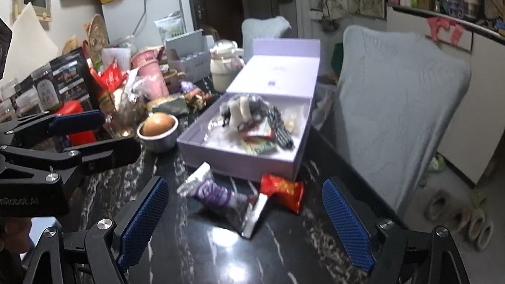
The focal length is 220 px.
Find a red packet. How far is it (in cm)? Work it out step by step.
Position in the image: (284, 191)
Endpoints: (259, 187), (303, 198)
Span in the image = √((303 - 259)² + (198 - 187)²) = 45 px
Physical span ≈ 6.8 cm
Distance from the camera = focal length · physical span / span in the image = 220 · 6.8 / 45 = 33.2 cm
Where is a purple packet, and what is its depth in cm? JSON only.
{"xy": [222, 199], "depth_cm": 28.4}
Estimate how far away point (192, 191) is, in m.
0.301
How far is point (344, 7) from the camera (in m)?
1.963
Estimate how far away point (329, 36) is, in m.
2.085
